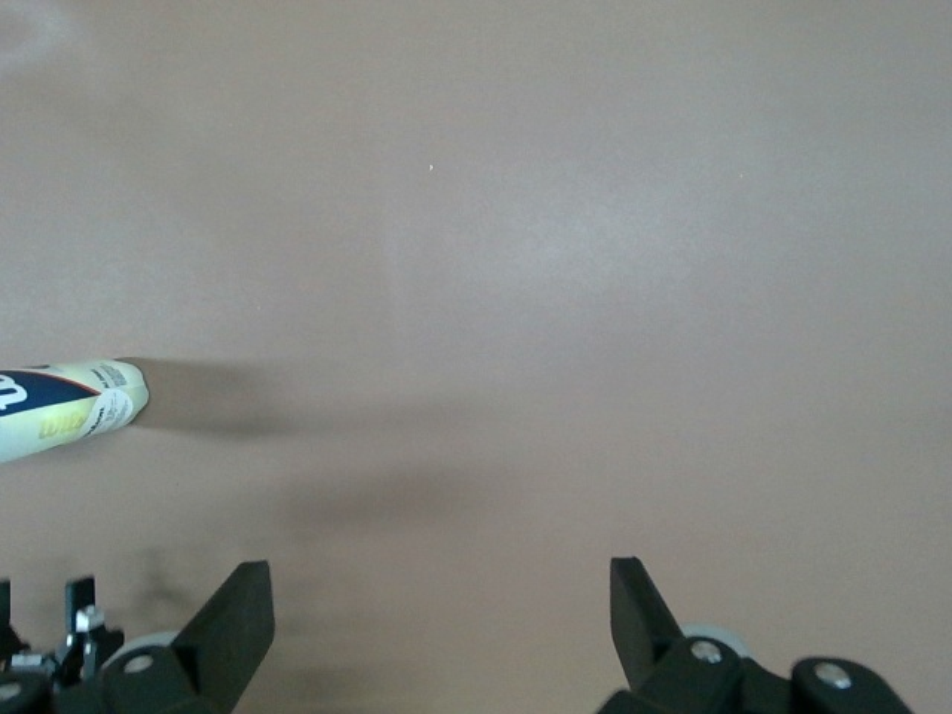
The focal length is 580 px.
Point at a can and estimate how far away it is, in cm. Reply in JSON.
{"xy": [54, 405], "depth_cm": 48.1}
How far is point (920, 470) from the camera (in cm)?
60.4
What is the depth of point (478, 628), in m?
0.628
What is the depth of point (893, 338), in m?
0.592
